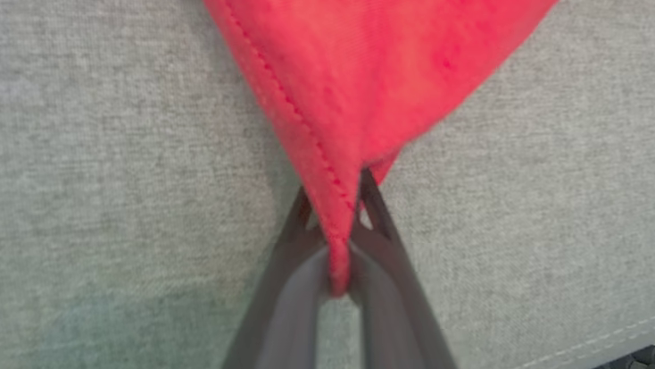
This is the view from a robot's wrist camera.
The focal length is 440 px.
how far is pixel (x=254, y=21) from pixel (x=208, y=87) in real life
That's roughly 1.7 cm.
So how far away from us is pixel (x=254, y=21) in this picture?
Pixel (x=254, y=21) sits about 8.9 cm away.
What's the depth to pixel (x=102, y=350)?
It's about 8.5 cm away.
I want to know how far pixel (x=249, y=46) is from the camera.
The depth is 9.1 cm.
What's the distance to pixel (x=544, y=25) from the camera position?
Its depth is about 12.1 cm.
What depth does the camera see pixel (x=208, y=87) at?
Close to 9.1 cm.
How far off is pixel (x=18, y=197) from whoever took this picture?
Depth: 7.9 cm.
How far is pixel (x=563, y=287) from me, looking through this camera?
12.5 cm.
